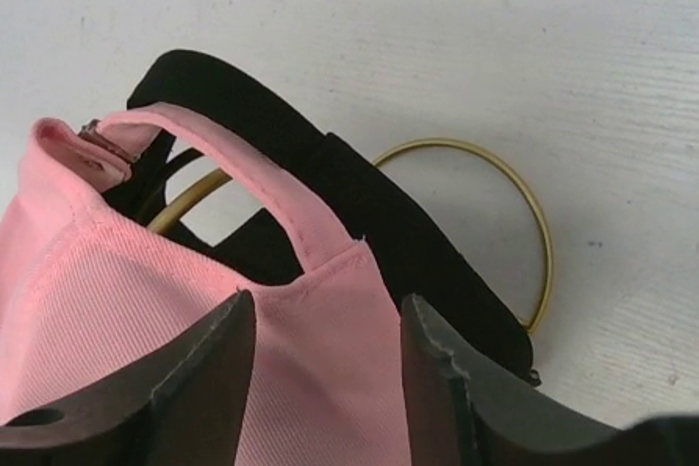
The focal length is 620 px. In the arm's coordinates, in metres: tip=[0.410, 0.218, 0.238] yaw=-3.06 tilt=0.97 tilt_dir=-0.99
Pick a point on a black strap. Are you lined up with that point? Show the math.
Black strap: at (419, 261)
Where the gripper would land if lowered straight down: (351, 300)
Offset right in the picture: about 0.001 m
Offset up in the picture: about 0.007 m
Picture right, in the arm's axes = (cos(yaw), sin(yaw)) = (cos(-3.06), sin(-3.06)) = (-0.997, -0.082)
Picture up, in the arm's axes = (-sin(yaw), cos(yaw)) = (0.082, -0.997)
Move = offset right * picture right + offset up * picture up = 0.001 * (-0.997, -0.082) + 0.007 * (0.082, -0.997) = (0.000, -0.007) m
New position = tip + move = (0.410, 0.218) + (0.000, -0.007) = (0.410, 0.211) m
Length of the move = sqrt(0.000^2 + (-0.007)^2) = 0.007 m
Lined up (within 0.02 m)? 0.007 < 0.02, so yes
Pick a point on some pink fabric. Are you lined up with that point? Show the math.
Pink fabric: at (82, 291)
Where the gripper would land if lowered straight down: (351, 300)
Offset right in the picture: about -0.054 m
Offset up in the picture: about 0.002 m
Picture right, in the arm's axes = (cos(yaw), sin(yaw)) = (cos(-3.06), sin(-3.06)) = (-0.997, -0.082)
Picture up, in the arm's axes = (-sin(yaw), cos(yaw)) = (0.082, -0.997)
Move = offset right * picture right + offset up * picture up = -0.054 * (-0.997, -0.082) + 0.002 * (0.082, -0.997) = (0.054, 0.002) m
New position = tip + move = (0.410, 0.218) + (0.054, 0.002) = (0.464, 0.220) m
Length of the move = sqrt(0.054^2 + 0.002^2) = 0.054 m
Lined up (within 0.02 m)? 0.054 >= 0.02, so no
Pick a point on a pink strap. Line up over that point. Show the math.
Pink strap: at (308, 221)
Where the gripper would land if lowered straight down: (351, 300)
Offset right in the picture: about -0.009 m
Offset up in the picture: about 0.021 m
Picture right, in the arm's axes = (cos(yaw), sin(yaw)) = (cos(-3.06), sin(-3.06)) = (-0.997, -0.082)
Picture up, in the arm's axes = (-sin(yaw), cos(yaw)) = (0.082, -0.997)
Move = offset right * picture right + offset up * picture up = -0.009 * (-0.997, -0.082) + 0.021 * (0.082, -0.997) = (0.011, -0.020) m
New position = tip + move = (0.410, 0.218) + (0.011, -0.020) = (0.421, 0.198) m
Length of the move = sqrt(0.011^2 + (-0.020)^2) = 0.023 m
Already lined up (within 0.02 m)? 0.023 >= 0.02, so no
